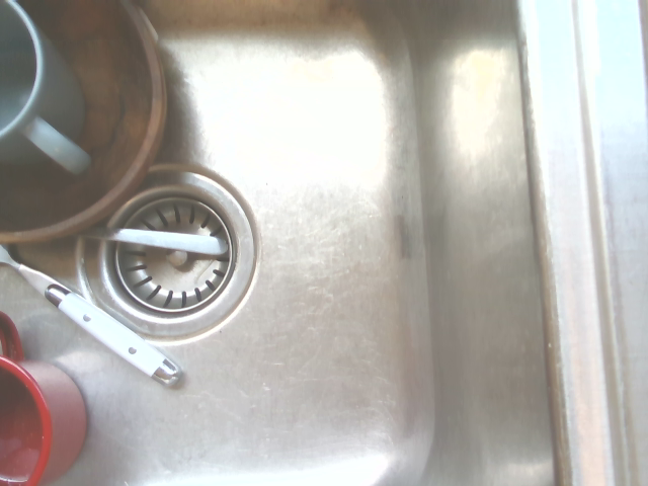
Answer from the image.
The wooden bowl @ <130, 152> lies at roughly 0.39 metres from the camera.
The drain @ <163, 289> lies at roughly 0.39 metres from the camera.
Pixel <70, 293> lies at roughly 0.38 metres from the camera.
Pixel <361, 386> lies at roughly 0.39 metres from the camera.
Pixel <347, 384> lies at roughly 0.39 metres from the camera.
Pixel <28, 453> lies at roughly 0.36 metres from the camera.
